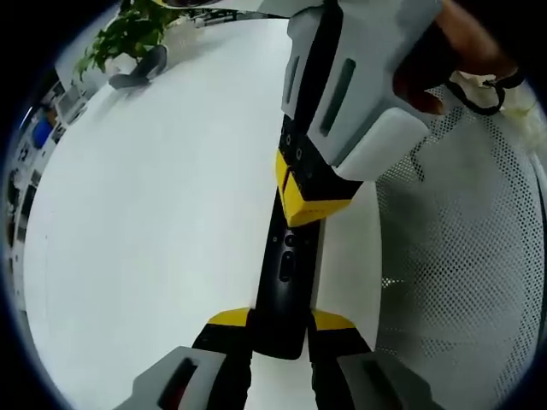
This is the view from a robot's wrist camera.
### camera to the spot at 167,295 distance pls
About 124 millimeters

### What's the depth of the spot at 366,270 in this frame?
About 135 millimeters

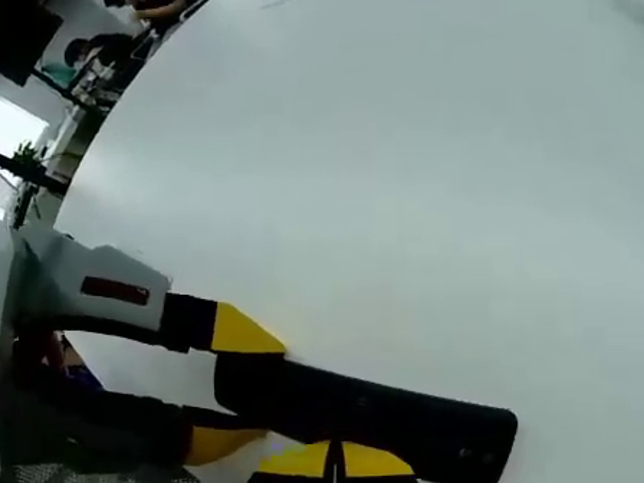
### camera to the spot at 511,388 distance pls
About 101 millimeters

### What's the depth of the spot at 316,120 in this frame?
About 207 millimeters

